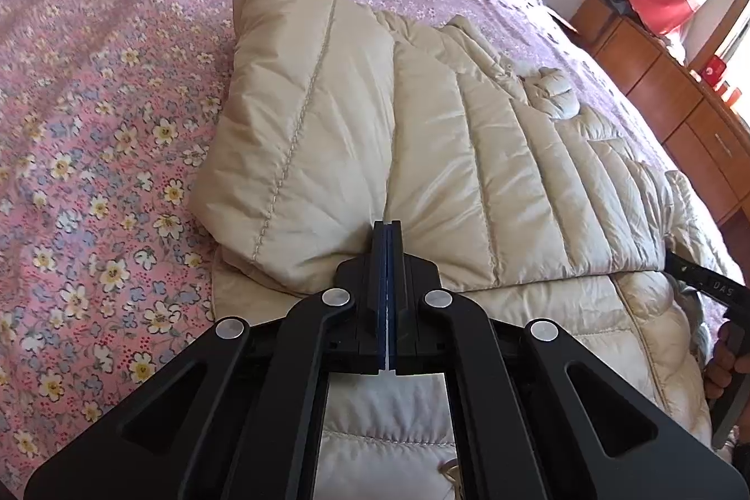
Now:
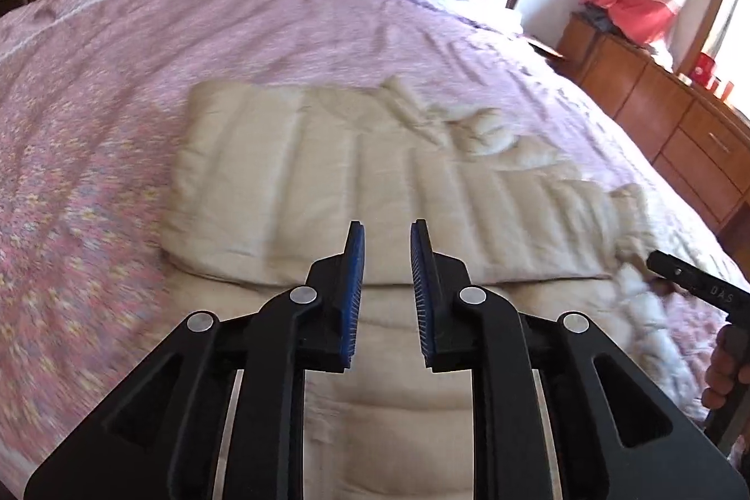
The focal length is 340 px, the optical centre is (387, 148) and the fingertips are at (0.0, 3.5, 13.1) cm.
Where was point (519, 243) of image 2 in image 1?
[625, 226]
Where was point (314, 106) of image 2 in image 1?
[395, 32]
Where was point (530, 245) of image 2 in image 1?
[630, 230]
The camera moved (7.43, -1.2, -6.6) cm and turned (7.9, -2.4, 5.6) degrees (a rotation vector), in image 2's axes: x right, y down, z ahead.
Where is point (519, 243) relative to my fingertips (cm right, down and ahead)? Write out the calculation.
Same point in image 1: (625, 226)
Lens distortion: too large to triangulate
Depth by eye ~ 24.0 cm
Right of the camera ~ 10.2 cm
Down from the camera ~ 7.3 cm
Offset = (right, down, depth) - fingertips = (10.2, 7.3, 24.0) - (0.0, 3.5, 13.1) = (10.2, 3.8, 10.9) cm
Would the fingertips close on that exact spot? no
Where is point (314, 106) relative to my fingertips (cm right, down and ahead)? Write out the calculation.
Same point in image 1: (395, 32)
Lens distortion: small
Without the rotation = (395, 32) rotated by (-7.9, 2.4, -5.6) degrees = (400, 81)
Parallax in x = 400 - 314 = 86 px
Pixels from centre = 400 - 387 = 13 px
Depth = (focal length * move right - pixels from centre * move ahead) / parallax = (340 * 7.43 - 13 * (-6.6)) / 86 = (2526.2 - (-85.8)) / 86 = 2612 / 86 = 30.4 cm
Right of the camera = (x - centre x) * depth / focal length = (314 - 387) * 30.4 / 340 = -6.5 cm
Down from the camera = (y - centre y) * depth / focal length = (106 - 148) * 30.4 / 340 = -3.8 cm
Offset = (right, down, depth) - fingertips = (-6.5, -3.8, 30.4) - (0.0, 3.5, 13.1) = (-6.5, -7.3, 17.3) cm
Would the fingertips close on that exact spot? no
